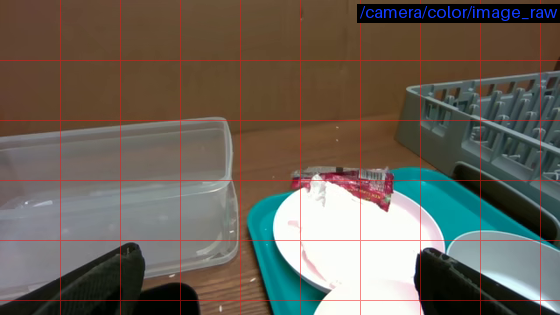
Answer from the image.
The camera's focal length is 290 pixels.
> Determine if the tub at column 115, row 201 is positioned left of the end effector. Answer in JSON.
{"answer": true}
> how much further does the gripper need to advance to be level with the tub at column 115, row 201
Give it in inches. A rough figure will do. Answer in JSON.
{"answer_in": 5}
